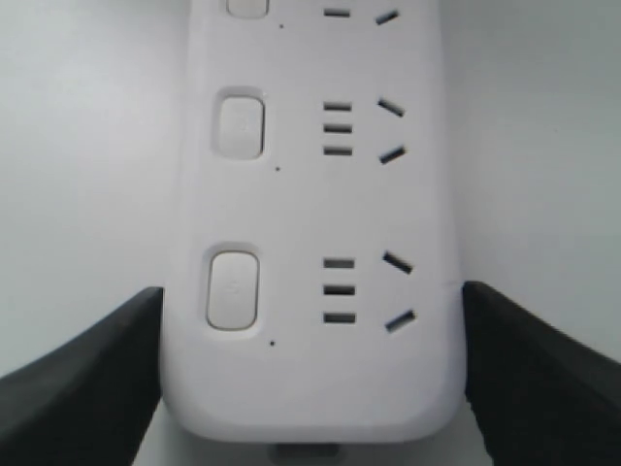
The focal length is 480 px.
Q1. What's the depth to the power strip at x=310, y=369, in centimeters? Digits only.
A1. 9.7

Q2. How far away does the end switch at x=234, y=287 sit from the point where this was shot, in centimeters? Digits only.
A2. 10.1

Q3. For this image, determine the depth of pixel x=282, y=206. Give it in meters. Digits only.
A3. 0.106

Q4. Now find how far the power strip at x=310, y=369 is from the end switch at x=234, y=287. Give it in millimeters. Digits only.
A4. 23

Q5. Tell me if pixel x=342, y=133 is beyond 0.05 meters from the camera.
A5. Yes

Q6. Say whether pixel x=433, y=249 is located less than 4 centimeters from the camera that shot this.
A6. No

